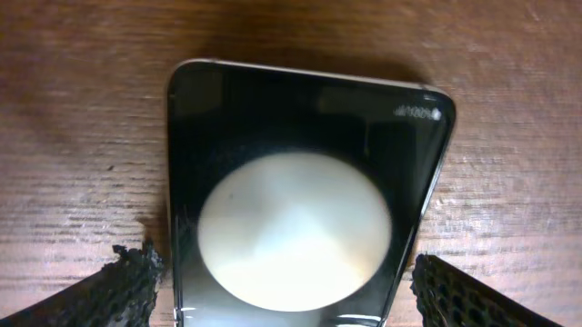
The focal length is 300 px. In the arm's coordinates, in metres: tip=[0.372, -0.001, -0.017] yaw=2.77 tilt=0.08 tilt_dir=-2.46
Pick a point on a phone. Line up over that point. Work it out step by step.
Phone: at (251, 110)
Where the gripper would land: (288, 268)
Offset right in the picture ≈ -0.009 m
Offset up in the picture ≈ 0.052 m
Picture right, in the arm's axes = (cos(yaw), sin(yaw)) = (cos(2.77), sin(2.77)) = (-0.932, 0.363)
Picture up, in the arm's axes = (-sin(yaw), cos(yaw)) = (-0.363, -0.932)
Move = offset right × picture right + offset up × picture up = -0.009 × (-0.932, 0.363) + 0.052 × (-0.363, -0.932) = (-0.010, -0.052) m
New position = tip + move = (0.372, -0.001) + (-0.010, -0.052) = (0.362, -0.053) m
Distance to move = √((-0.010)² + (-0.052)²) = 0.053 m
Lined up before moving (within 0.02 m)? 0.053 ≥ 0.02, so no
